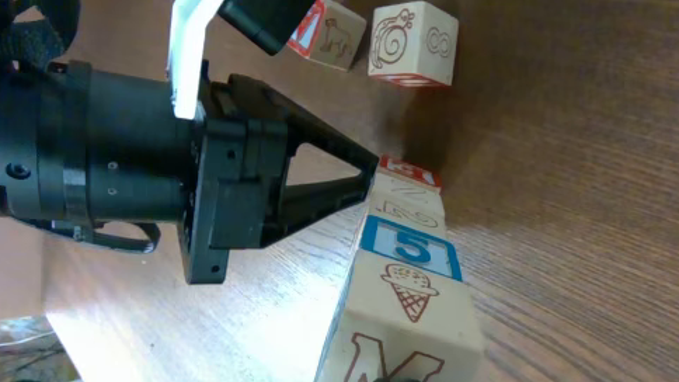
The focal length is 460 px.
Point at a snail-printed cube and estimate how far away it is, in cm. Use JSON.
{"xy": [414, 27], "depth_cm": 19.7}
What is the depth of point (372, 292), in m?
0.100
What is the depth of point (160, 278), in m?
0.453
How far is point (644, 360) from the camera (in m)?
0.174
